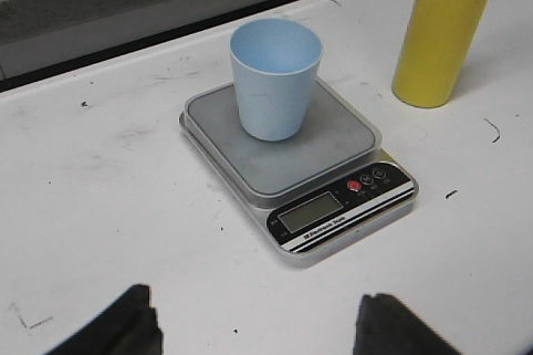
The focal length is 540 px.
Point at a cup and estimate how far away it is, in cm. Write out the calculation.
Pixel: (274, 51)
Edges: (276, 19), (276, 141)
Apparent span = 141 - 19 = 122 px
Physical span: about 10.0 cm
Depth = focal length * physical span / apparent span = 540 * 10.0 / 122 = 44.3 cm
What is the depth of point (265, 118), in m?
0.45
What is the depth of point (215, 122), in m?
0.49
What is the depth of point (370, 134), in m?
0.49
